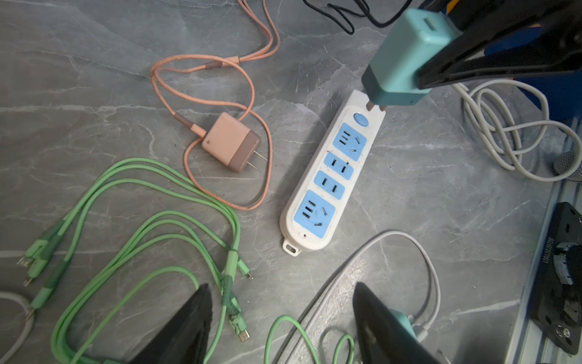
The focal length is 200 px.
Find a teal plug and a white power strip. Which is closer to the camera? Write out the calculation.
Teal plug: at (421, 33), depth: about 10.4 cm
White power strip: at (318, 201), depth: about 20.6 cm
Depths: 10.4 < 20.6
Answer: teal plug
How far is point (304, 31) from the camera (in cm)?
29.9
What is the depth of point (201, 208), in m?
0.205
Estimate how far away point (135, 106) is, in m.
0.216
